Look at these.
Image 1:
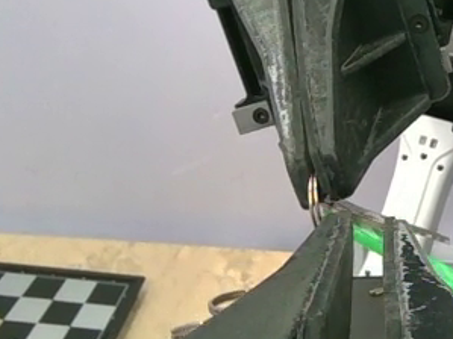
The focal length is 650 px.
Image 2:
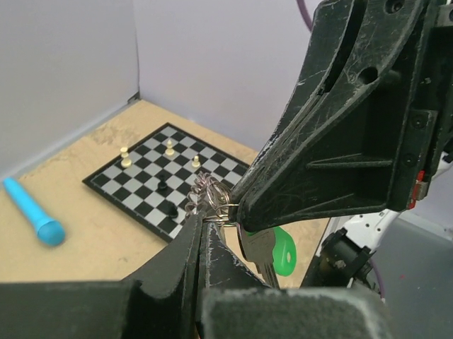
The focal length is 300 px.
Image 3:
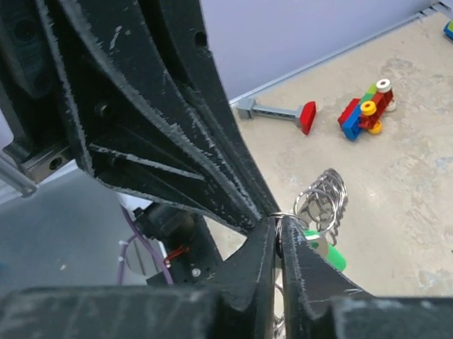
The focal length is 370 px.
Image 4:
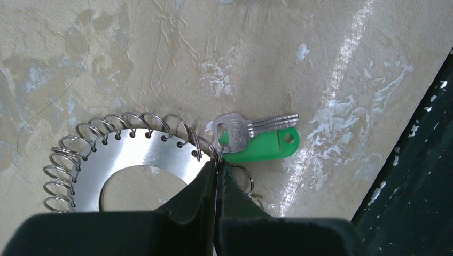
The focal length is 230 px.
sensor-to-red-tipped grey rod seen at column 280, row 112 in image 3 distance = 0.75 m
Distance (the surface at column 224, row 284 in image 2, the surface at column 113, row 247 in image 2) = 0.63 m
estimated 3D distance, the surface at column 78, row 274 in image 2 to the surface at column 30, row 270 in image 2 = 0.09 m
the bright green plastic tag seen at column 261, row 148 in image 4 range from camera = 0.14 m
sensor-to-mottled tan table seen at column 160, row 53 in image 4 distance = 0.14 m
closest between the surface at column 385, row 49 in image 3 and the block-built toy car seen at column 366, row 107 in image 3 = the block-built toy car seen at column 366, row 107 in image 3
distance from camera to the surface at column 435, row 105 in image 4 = 0.12 m
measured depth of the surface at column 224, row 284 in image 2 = 0.07 m
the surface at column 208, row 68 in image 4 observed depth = 0.14 m
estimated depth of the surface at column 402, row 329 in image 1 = 0.09 m
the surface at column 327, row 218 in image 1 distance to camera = 0.14 m
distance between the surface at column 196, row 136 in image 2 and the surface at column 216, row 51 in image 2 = 0.25 m
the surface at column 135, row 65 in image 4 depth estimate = 0.15 m
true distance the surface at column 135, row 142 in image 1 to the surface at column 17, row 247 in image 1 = 0.20 m
